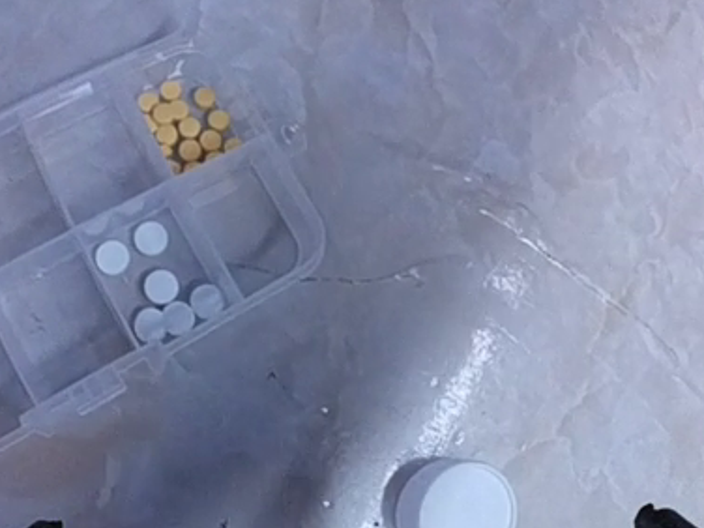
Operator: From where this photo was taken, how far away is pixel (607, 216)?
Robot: 207 mm.
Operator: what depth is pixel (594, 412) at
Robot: 190 mm.
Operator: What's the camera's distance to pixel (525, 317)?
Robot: 189 mm.
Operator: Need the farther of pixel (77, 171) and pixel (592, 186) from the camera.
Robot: Pixel (592, 186).
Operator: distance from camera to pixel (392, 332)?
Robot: 174 mm.
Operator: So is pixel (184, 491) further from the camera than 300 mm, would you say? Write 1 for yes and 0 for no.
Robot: 0
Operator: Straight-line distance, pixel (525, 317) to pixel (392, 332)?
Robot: 43 mm.
